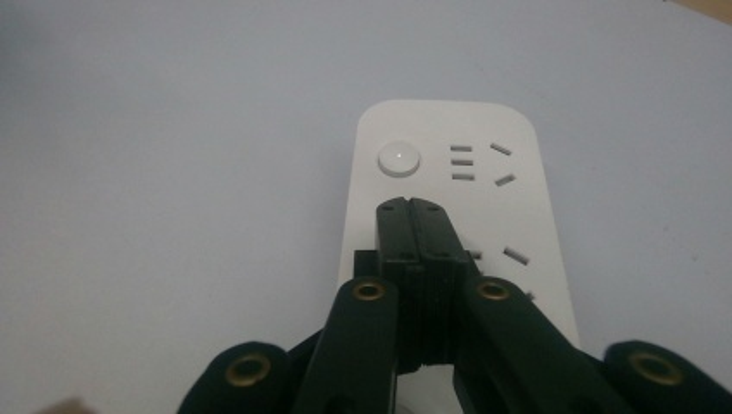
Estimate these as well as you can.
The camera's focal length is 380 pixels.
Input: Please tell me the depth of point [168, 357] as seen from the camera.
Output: About 130 mm
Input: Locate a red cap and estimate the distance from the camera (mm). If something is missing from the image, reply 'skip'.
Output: skip
